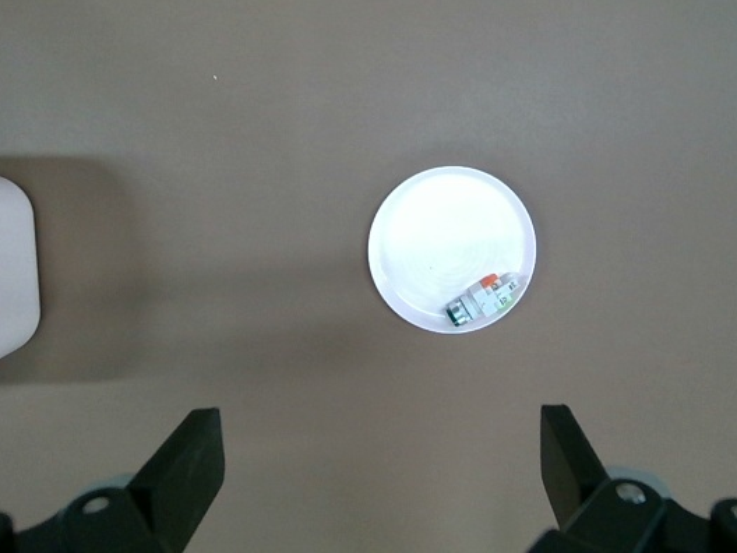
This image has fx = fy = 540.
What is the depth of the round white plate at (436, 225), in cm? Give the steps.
Physical size ≈ 18.5 cm
Opposite edges: (451, 166), (451, 334)
Size in the image = 334 − 166 = 168 px
Depth = focal length × physical size ÷ size in the image = 540 × 18.5 ÷ 168 = 59.5 cm
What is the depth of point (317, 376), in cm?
62.0
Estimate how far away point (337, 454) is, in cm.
62.8
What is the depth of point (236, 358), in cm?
61.7
